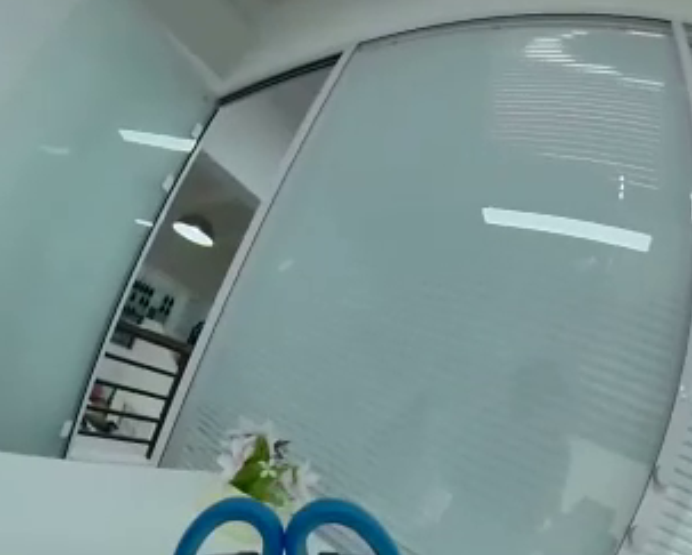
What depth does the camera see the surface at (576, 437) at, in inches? The depth is 19.1 in.
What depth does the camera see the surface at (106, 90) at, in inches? The depth is 54.2 in.
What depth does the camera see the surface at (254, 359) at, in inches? The depth is 35.0 in.
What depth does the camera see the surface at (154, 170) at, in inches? The depth is 65.8 in.
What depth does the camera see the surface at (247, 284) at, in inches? The depth is 41.2 in.
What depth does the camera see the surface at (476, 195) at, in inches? The depth is 31.8 in.
